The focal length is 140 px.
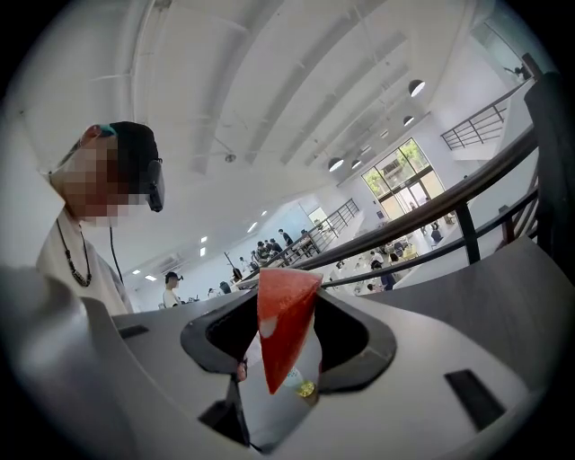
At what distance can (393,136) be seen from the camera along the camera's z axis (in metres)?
4.311

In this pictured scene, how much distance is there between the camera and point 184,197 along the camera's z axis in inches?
106.60

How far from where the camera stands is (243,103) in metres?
1.919

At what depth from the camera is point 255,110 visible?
219.4 centimetres

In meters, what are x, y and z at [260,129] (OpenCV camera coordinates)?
(-0.657, -2.226, 2.738)

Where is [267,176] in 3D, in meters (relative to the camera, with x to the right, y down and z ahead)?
(-0.687, -1.603, 4.238)

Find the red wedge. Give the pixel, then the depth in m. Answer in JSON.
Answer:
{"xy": [282, 314], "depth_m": 0.073}

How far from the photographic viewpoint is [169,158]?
184.5cm

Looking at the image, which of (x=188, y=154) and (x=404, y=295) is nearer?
(x=404, y=295)

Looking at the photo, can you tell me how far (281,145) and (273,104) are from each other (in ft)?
4.681

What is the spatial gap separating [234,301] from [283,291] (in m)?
0.031

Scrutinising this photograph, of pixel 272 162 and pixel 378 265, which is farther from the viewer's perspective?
pixel 378 265

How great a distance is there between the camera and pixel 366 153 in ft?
17.508

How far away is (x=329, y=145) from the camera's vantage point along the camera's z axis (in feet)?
15.077

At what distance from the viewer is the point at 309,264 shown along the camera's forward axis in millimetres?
936

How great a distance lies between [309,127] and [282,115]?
114.8 cm

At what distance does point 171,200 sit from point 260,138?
8.387 ft
